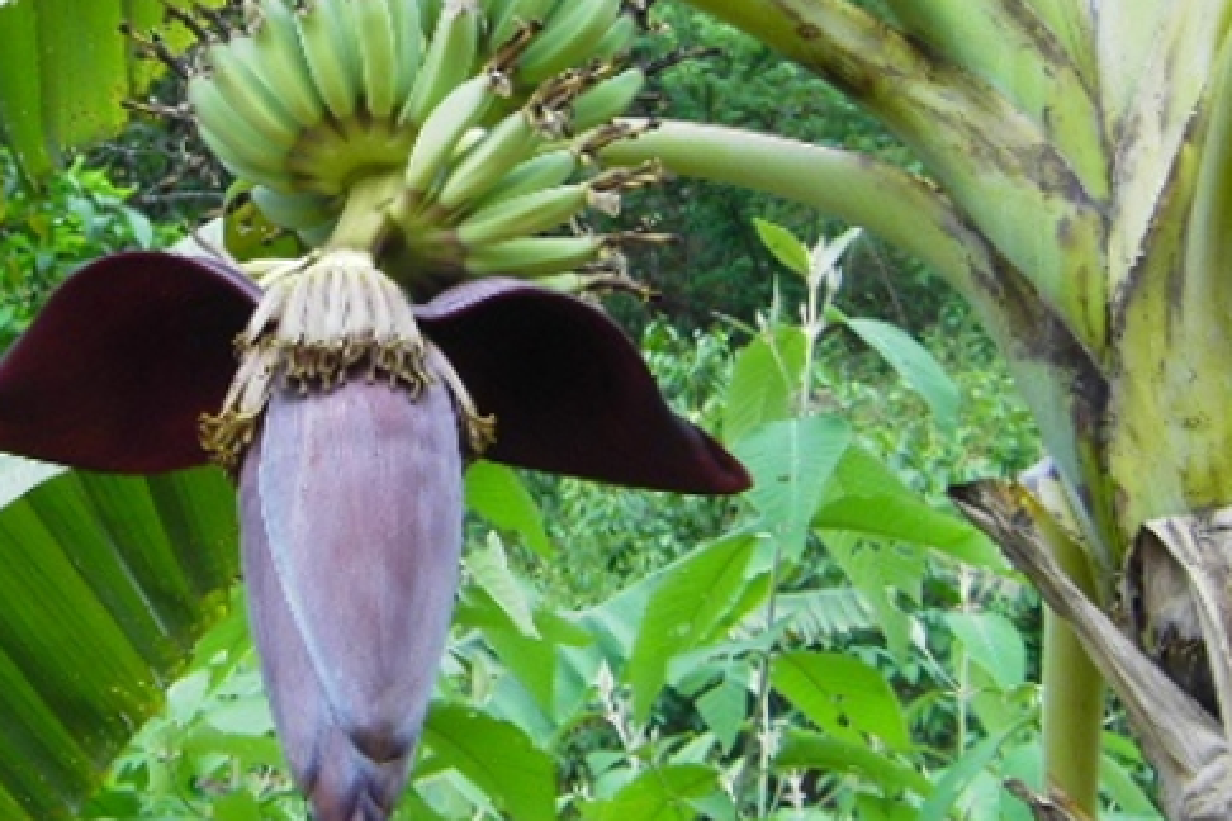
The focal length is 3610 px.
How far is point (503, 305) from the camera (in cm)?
192.4
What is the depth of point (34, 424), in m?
2.011
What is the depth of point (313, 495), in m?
1.819
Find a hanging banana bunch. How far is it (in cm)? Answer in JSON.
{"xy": [419, 46], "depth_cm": 207.7}
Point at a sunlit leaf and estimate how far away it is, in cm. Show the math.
Pixel: (792, 472)
Edges: (774, 538), (809, 419)
Apparent span = √((809 - 774)² + (538 - 419)²) = 124 px
True span ≈ 8.7 cm
Depth = focal length · true span / apparent span = 3610 · 8.7 / 124 = 253.3 cm
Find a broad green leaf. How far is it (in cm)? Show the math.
Pixel: (688, 611)
Edges: (632, 705), (746, 533)
Apparent span = √((746 - 632)² + (705 - 533)²) = 206 px
True span ≈ 15.1 cm
Depth = focal length · true span / apparent span = 3610 · 15.1 / 206 = 264.6 cm
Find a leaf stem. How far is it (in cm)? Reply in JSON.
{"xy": [926, 120], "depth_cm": 243.5}
